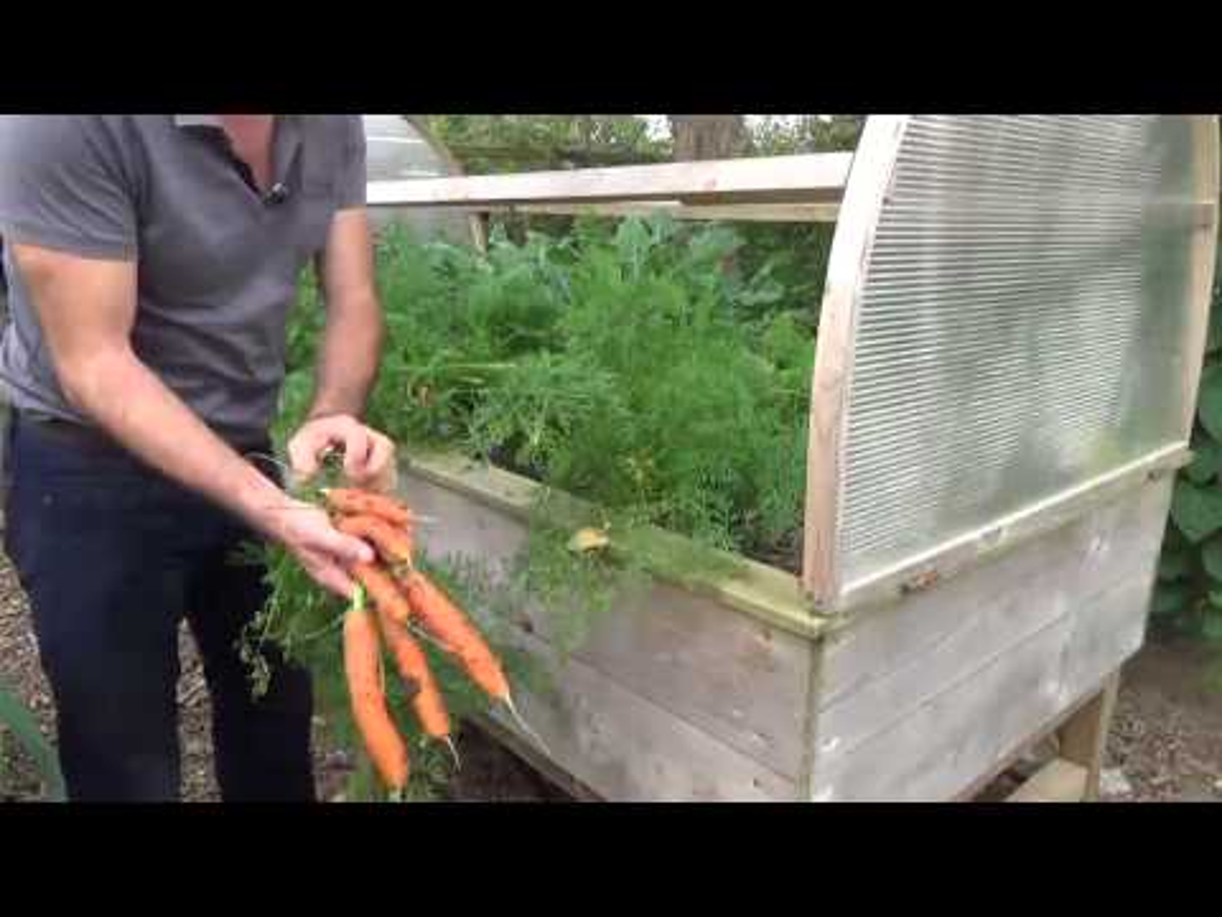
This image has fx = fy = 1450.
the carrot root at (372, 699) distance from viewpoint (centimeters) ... 128.6
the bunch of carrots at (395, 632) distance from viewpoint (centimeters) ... 128.2
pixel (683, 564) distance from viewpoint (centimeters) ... 138.0
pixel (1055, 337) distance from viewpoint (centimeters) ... 146.9
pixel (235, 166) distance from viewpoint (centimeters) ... 134.2
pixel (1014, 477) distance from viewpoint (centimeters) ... 147.7
